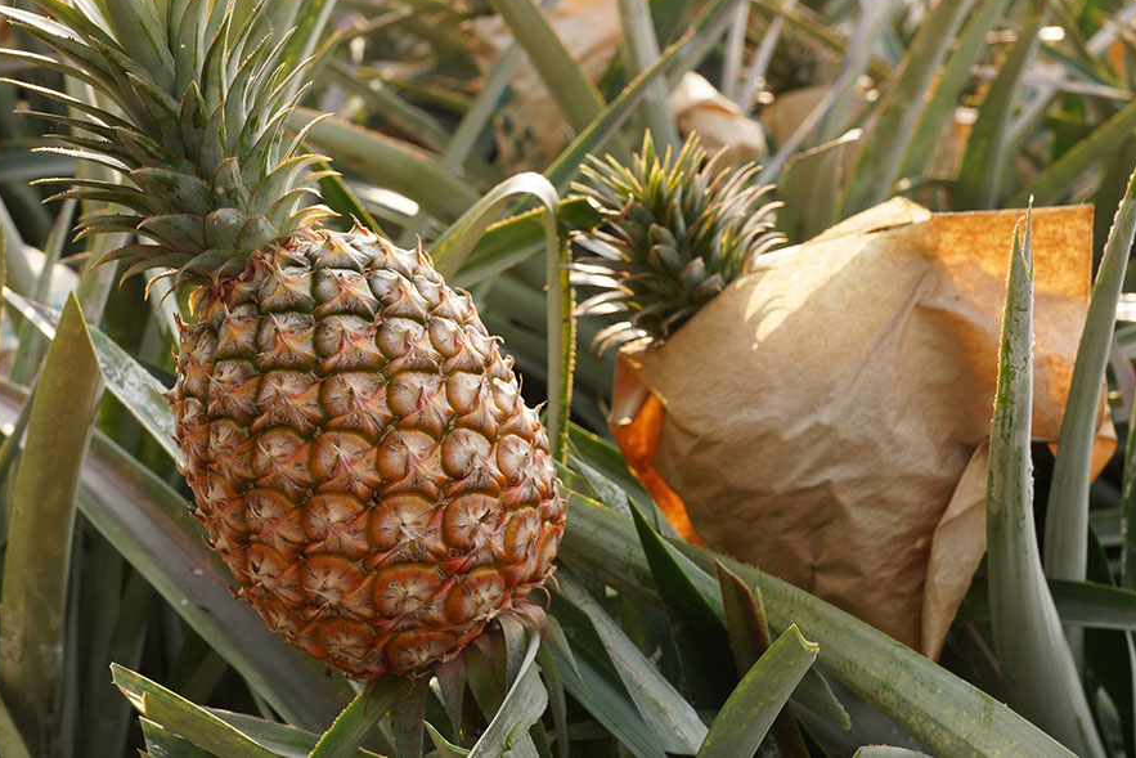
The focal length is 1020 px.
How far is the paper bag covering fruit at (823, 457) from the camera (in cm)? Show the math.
Edges: (610, 423), (1064, 423)
True span ≈ 27.9 cm
Span in the image = 1064 - 610 = 454 px
Depth = focal length * true span / span in the image = 1020 * 27.9 / 454 = 62.7 cm
